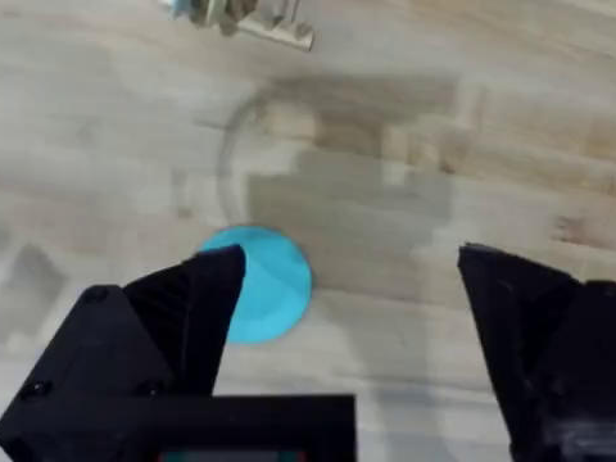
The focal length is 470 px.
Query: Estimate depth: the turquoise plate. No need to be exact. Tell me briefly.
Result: From the viewpoint of this photo, the turquoise plate is 452 mm away.
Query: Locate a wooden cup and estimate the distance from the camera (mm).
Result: I don't see any wooden cup in this image.
